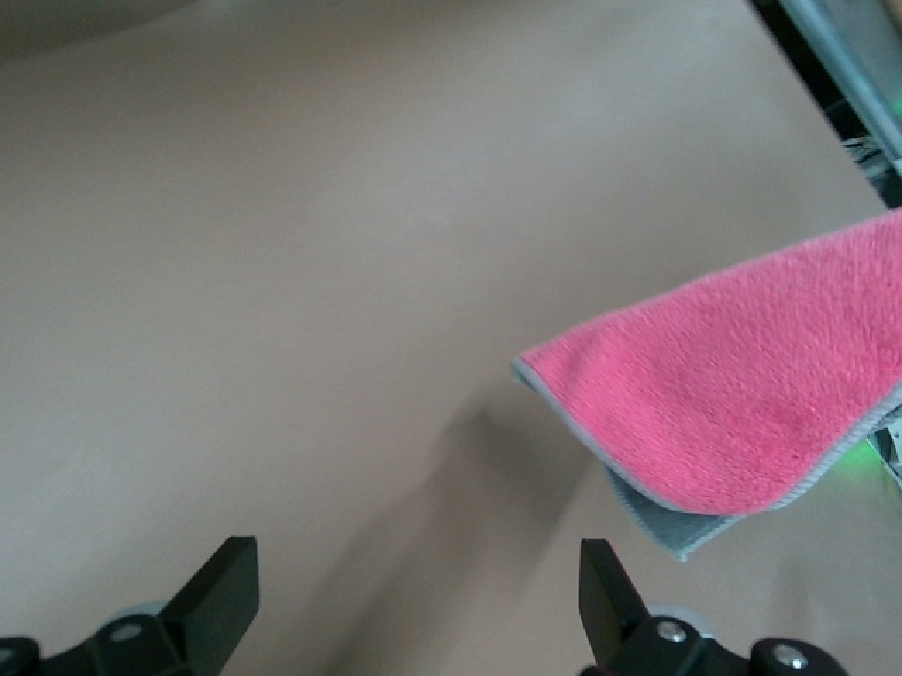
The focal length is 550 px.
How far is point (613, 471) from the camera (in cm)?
33.9
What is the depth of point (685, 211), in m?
0.732
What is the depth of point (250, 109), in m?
0.414
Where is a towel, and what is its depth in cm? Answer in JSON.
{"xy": [719, 393], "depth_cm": 31.4}
